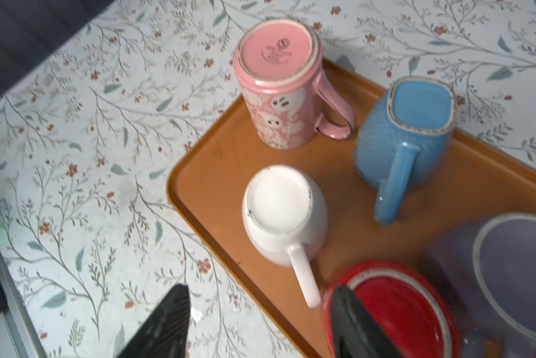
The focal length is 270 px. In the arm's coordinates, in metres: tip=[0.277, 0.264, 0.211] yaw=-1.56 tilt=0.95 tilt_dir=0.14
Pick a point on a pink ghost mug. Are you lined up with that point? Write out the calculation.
Pink ghost mug: pixel (286, 86)
Going straight down, the gripper lands at: (291, 293)
Error right in the image ≈ 0.012 m
Error up in the image ≈ 0.151 m
Image right, in the arm's axes = (cos(yaw), sin(yaw)) = (cos(-1.56), sin(-1.56)) = (0.011, -1.000)
Image up, in the arm's axes = (-sin(yaw), cos(yaw)) = (1.000, 0.011)
Move = error right * image right + error up * image up = 0.012 * (0.011, -1.000) + 0.151 * (1.000, 0.011) = (0.151, -0.010) m
New position = tip + move = (0.277, 0.264) + (0.151, -0.010) = (0.428, 0.254) m
Distance to move = sqrt(0.151^2 + (-0.010)^2) = 0.151 m
Lined up (within 0.02 m)? 0.151 >= 0.02, so no
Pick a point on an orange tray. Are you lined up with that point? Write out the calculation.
Orange tray: pixel (480, 184)
Going straight down, the gripper lands at: (291, 293)
Error right in the image ≈ 0.202 m
Error up in the image ≈ 0.094 m
Image right, in the arm's axes = (cos(yaw), sin(yaw)) = (cos(-1.56), sin(-1.56)) = (0.011, -1.000)
Image up, in the arm's axes = (-sin(yaw), cos(yaw)) = (1.000, 0.011)
Move = error right * image right + error up * image up = 0.202 * (0.011, -1.000) + 0.094 * (1.000, 0.011) = (0.096, -0.201) m
New position = tip + move = (0.277, 0.264) + (0.096, -0.201) = (0.373, 0.063) m
Distance to move = sqrt(0.096^2 + (-0.201)^2) = 0.223 m
Lined up (within 0.02 m)? 0.223 >= 0.02, so no
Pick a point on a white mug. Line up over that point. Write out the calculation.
White mug: pixel (283, 200)
Going straight down, the gripper lands at: (291, 293)
Error right in the image ≈ 0.004 m
Error up in the image ≈ 0.060 m
Image right, in the arm's axes = (cos(yaw), sin(yaw)) = (cos(-1.56), sin(-1.56)) = (0.011, -1.000)
Image up, in the arm's axes = (-sin(yaw), cos(yaw)) = (1.000, 0.011)
Move = error right * image right + error up * image up = 0.004 * (0.011, -1.000) + 0.060 * (1.000, 0.011) = (0.060, -0.003) m
New position = tip + move = (0.277, 0.264) + (0.060, -0.003) = (0.337, 0.261) m
Distance to move = sqrt(0.060^2 + (-0.003)^2) = 0.060 m
Lined up already (within 0.02 m)? 0.060 >= 0.02, so no
